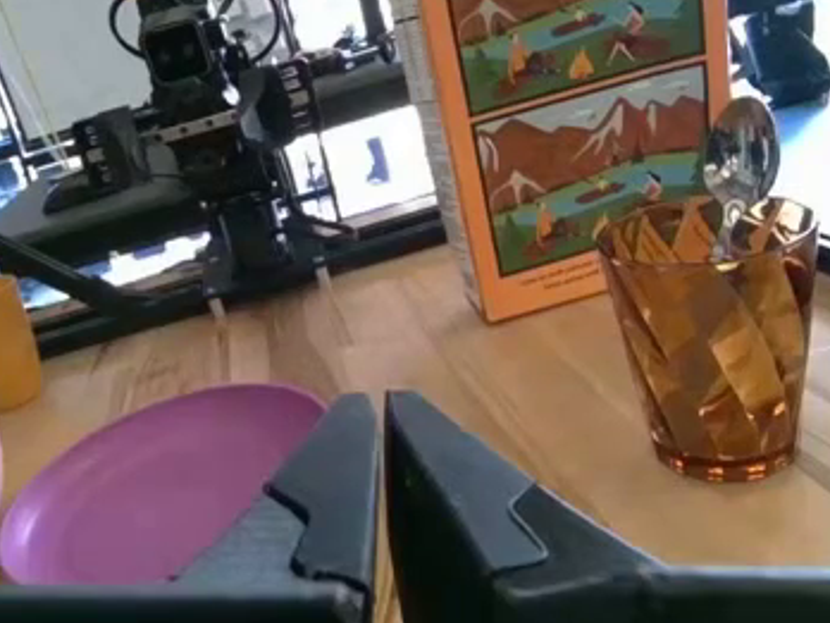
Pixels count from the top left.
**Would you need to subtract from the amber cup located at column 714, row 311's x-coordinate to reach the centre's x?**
yes

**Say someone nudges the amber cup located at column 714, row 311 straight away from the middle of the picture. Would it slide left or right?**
right

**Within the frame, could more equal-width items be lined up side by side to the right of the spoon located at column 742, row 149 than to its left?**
no

